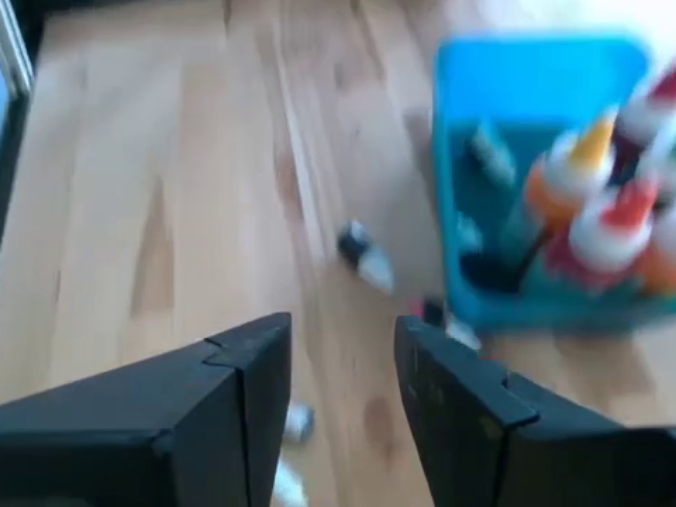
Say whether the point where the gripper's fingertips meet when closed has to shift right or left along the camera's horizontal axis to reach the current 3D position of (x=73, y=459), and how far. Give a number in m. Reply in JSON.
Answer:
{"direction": "left", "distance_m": 0.024}

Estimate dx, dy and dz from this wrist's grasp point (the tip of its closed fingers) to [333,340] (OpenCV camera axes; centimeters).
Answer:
(-0.6, 3.4, 17.0)

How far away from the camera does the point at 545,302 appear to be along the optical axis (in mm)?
230

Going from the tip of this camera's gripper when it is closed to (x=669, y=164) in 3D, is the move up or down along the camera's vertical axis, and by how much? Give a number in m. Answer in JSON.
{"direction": "up", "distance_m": 0.059}

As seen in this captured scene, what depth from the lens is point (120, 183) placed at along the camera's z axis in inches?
13.56

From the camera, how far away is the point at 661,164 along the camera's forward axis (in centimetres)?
21.9

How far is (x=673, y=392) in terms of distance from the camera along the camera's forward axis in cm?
26.0

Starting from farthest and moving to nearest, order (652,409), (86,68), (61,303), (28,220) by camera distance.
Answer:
(86,68) → (28,220) → (61,303) → (652,409)

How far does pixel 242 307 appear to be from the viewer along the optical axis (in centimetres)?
29.2

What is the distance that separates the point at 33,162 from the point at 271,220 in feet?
0.70

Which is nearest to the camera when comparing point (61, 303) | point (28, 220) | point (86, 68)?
point (61, 303)

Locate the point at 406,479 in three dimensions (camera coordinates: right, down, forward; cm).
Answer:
(3.6, 11.9, 24.3)

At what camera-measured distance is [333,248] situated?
1.018ft

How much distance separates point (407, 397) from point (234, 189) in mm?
269

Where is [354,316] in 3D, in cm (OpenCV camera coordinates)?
(1.0, 3.9, 28.7)

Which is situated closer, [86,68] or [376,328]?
[376,328]

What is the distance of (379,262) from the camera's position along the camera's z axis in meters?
0.30

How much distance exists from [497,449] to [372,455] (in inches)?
8.04

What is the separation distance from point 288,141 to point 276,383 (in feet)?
0.98

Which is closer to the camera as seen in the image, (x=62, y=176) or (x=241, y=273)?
(x=241, y=273)

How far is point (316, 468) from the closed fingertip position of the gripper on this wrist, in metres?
0.17

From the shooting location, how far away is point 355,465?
24.6 cm

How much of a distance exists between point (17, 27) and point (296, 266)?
354 mm

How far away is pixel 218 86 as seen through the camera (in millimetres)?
390

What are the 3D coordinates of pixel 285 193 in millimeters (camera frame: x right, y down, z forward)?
(-39, -44, 334)
